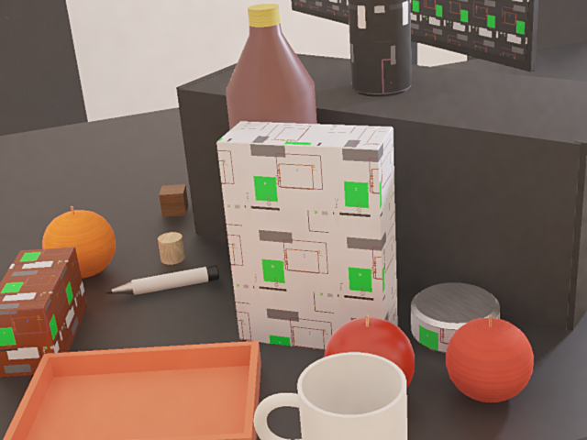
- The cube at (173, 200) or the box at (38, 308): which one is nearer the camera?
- The box.
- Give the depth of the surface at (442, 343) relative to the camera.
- Approximately 79.7 cm.
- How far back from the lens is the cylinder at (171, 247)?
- Approximately 100.6 cm.
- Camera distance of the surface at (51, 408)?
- Approximately 76.7 cm.
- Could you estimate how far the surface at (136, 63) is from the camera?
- Approximately 324.7 cm.
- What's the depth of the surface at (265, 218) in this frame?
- Approximately 78.2 cm.
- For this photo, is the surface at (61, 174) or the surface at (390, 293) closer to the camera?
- The surface at (390, 293).
